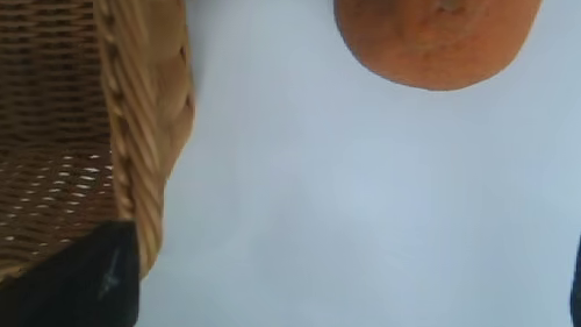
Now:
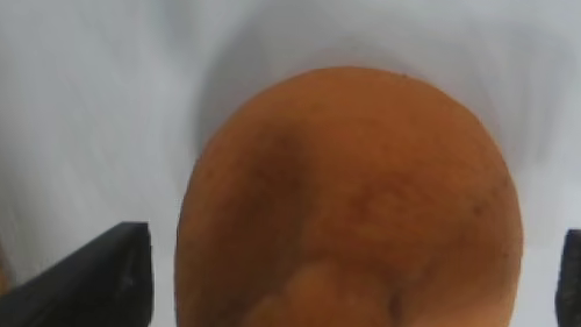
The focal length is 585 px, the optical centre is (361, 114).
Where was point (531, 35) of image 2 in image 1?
out of view
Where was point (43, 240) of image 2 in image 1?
out of view
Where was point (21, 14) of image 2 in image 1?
out of view
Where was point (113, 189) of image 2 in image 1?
out of view
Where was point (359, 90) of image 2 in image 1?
out of view
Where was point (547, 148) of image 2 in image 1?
out of view
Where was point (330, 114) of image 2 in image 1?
out of view
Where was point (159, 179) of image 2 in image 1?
out of view
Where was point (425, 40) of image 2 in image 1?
out of view
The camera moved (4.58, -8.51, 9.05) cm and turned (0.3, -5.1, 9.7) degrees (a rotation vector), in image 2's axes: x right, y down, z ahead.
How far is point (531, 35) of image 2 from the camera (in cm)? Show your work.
Match in image 1: out of view, so can't triangulate
Depth by eye ~ 12.8 cm
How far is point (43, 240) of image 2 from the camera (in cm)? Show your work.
Match in image 1: out of view, so can't triangulate
Depth by eye ~ 17.8 cm
